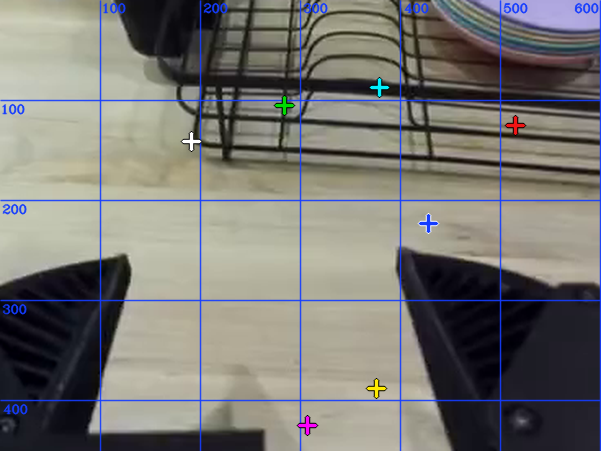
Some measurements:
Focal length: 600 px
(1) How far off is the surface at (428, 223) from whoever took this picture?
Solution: 428 mm, roughly.
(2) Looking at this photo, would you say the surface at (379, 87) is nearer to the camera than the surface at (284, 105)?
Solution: yep
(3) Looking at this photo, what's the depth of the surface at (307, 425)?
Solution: Around 345 mm.
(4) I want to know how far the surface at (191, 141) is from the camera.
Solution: 458 mm or so.
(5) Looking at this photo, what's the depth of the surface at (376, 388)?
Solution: I'd say 360 mm.
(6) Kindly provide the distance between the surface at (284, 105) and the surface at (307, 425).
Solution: About 254 mm.
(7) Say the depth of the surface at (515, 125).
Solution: 484 mm or so.
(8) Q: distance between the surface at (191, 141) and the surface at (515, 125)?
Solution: The distance is about 255 mm.
